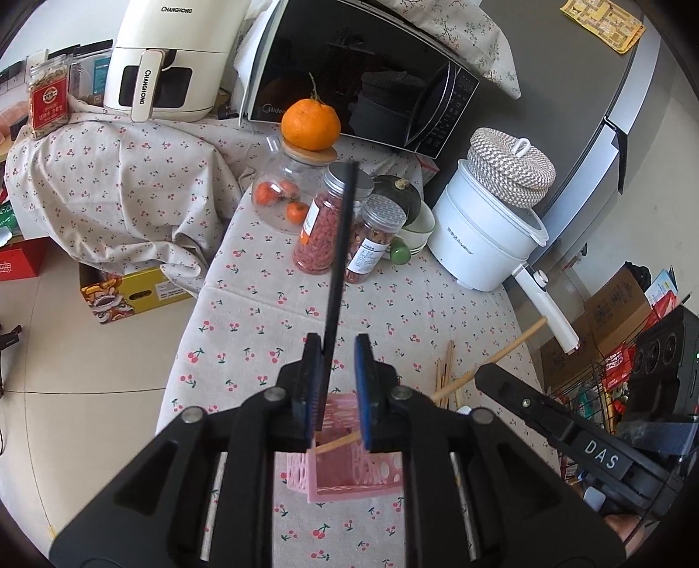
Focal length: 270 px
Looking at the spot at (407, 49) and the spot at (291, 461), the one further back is the spot at (407, 49).
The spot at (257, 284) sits 32.5 cm from the camera.
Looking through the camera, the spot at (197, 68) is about 29.8 cm away.
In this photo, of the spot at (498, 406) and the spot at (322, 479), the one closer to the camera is the spot at (322, 479).
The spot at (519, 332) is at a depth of 46.8 cm.
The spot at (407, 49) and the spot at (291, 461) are 60.4 cm apart.
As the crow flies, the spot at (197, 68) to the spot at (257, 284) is 37.5 cm.
